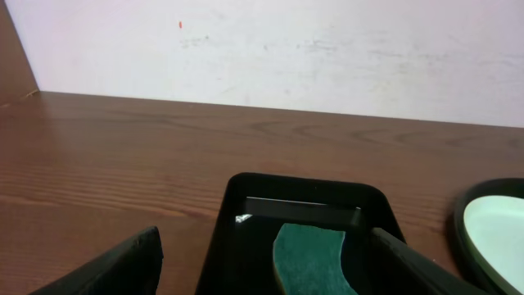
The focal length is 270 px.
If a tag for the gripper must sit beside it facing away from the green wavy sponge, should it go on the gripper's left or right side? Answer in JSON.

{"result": "left"}

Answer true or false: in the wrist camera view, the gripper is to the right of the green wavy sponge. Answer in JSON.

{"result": "false"}

